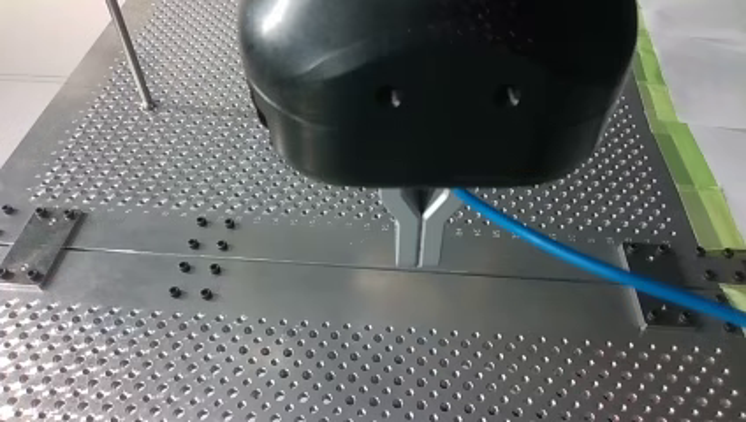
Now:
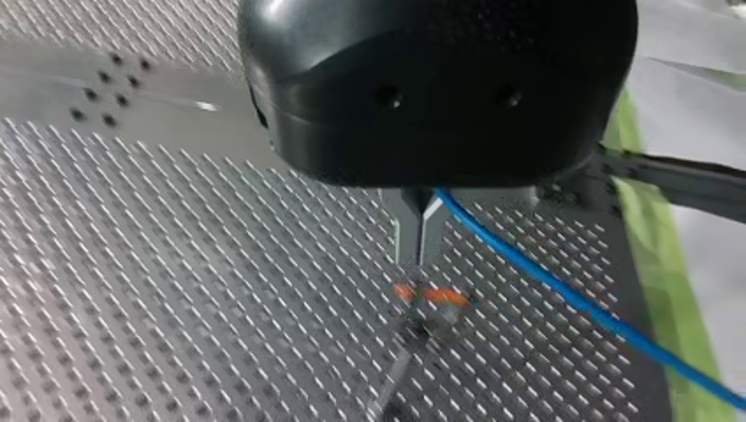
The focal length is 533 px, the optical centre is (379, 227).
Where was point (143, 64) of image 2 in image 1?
[228, 221]
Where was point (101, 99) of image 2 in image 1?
[195, 269]
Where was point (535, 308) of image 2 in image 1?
out of view
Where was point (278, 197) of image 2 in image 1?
[381, 359]
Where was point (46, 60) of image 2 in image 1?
[137, 233]
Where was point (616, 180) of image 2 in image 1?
[724, 287]
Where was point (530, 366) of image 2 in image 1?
out of view
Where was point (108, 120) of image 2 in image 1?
[205, 291]
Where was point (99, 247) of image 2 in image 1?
out of view
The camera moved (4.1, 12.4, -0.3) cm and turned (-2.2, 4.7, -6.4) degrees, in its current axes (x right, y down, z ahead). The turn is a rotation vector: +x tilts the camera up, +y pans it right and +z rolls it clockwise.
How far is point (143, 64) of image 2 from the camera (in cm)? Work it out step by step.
Same point in image 1: (228, 221)
Lens distortion: small
Corrected for the turn = (228, 221) rotated by (2.2, -4.7, 6.4) degrees = (182, 180)
Shift in y = 180 - 64 = 116 px
Pixels from centre = 180 - 227 = -47 px
Depth = (focal length · move down - pixels from centre · move ahead) / shift = (533 · 12.4 - (-47) · (-0.3)) / 116 = (6609.2 - 14.1) / 116 = 6595.1 / 116 = 56.9 cm
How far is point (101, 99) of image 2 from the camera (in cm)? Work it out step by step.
Same point in image 1: (195, 269)
Lens distortion: small
Corrected for the turn = (195, 269) rotated by (2.2, -4.7, 6.4) degrees = (142, 226)
Shift in y = 226 - 99 = 127 px
Pixels from centre = 226 - 227 = -1 px
Depth = (focal length · move down - pixels from centre · move ahead) / shift = (533 · 12.4 - (-1) · (-0.3)) / 127 = (6609.2 - 0.3) / 127 = 6608.9 / 127 = 52.0 cm
